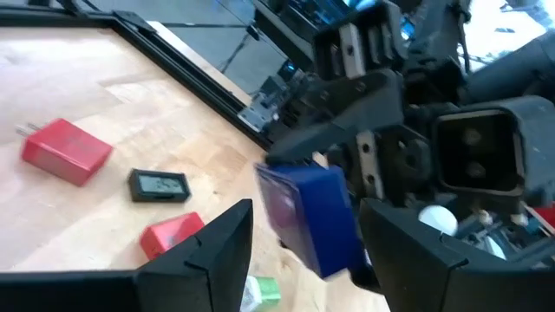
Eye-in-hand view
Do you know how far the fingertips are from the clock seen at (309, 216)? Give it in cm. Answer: 1.5 cm from the fingertips.
